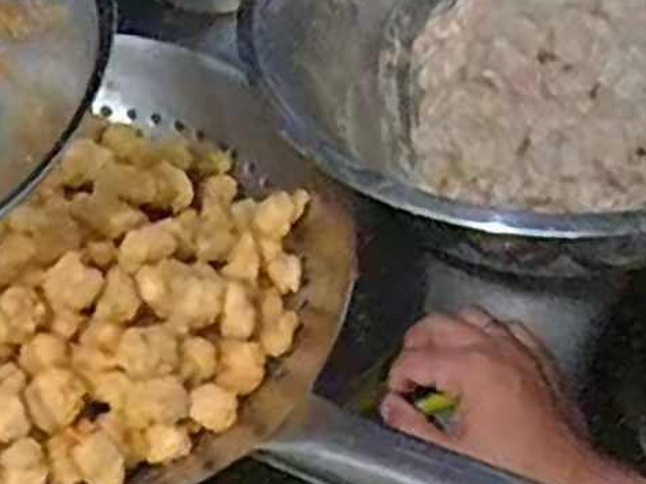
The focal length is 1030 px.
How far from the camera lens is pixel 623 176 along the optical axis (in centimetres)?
55.2

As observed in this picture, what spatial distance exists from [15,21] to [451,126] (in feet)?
0.824

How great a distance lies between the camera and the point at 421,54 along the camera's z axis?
27.29 inches

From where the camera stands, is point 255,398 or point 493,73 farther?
point 493,73

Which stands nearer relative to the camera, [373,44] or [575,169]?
[575,169]

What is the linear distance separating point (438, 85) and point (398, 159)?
0.062 metres

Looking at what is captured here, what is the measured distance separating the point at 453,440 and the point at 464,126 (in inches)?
8.14

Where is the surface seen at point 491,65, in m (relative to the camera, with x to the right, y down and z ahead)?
(0.100, -0.104, 0.620)

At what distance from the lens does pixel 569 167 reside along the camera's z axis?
0.566 metres

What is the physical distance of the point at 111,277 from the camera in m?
0.479

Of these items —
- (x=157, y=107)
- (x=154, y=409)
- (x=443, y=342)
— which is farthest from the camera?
(x=157, y=107)

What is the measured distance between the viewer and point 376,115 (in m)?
0.668

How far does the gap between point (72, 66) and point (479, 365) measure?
9.73 inches

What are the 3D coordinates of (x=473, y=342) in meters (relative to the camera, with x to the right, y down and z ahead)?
(0.076, 0.050, 0.514)

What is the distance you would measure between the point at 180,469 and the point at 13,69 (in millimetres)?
224

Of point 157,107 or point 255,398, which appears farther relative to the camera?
point 157,107

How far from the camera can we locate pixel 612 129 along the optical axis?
562mm

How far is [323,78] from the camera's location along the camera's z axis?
0.640 metres

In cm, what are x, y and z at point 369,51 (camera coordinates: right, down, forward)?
(3.1, -12.2, 68.0)

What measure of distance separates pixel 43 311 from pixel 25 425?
0.176ft

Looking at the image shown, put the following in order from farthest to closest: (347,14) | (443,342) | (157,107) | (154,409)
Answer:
(347,14) > (157,107) > (443,342) > (154,409)

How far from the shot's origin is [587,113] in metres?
0.588

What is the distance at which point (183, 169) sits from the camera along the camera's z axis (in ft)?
1.788
